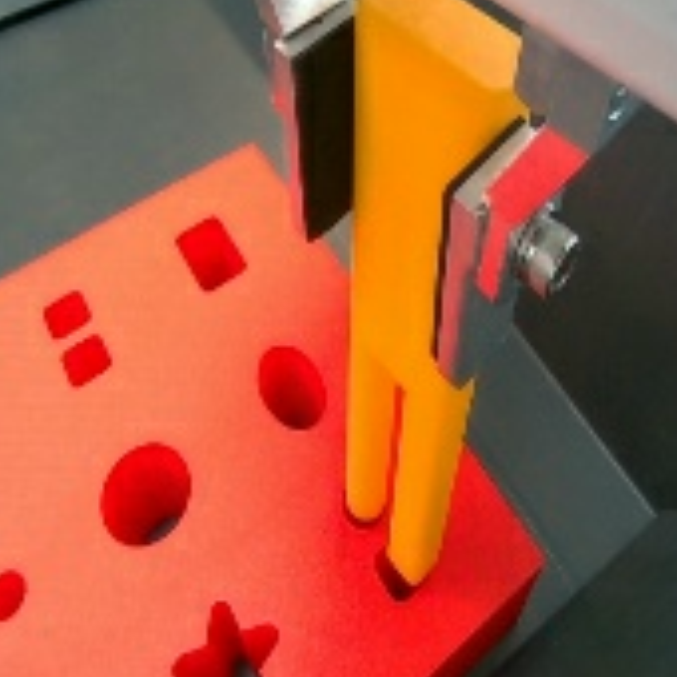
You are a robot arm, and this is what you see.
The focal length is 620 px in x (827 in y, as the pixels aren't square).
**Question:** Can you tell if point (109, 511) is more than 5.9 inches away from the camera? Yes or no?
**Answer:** Yes

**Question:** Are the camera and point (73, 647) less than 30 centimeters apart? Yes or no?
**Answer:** Yes

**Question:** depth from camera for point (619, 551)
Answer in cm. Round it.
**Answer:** 28 centimeters or so.

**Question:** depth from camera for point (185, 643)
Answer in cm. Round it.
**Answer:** It's roughly 22 centimeters from the lens.

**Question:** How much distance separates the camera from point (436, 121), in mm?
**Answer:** It's 127 millimeters away.

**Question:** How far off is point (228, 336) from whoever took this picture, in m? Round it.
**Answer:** About 0.29 meters from the camera.

